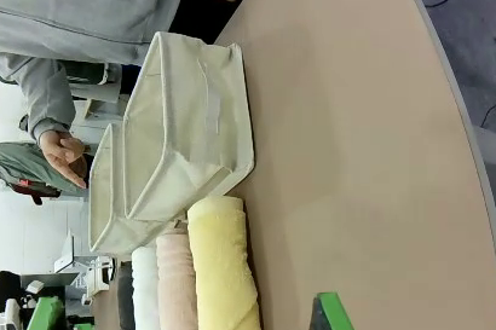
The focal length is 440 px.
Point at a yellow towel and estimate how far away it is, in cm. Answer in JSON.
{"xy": [226, 293], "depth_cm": 53.8}
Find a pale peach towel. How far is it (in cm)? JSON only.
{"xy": [173, 249], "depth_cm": 72.5}
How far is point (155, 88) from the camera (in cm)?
76.9
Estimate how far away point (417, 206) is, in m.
0.334
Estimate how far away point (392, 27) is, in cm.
36.5
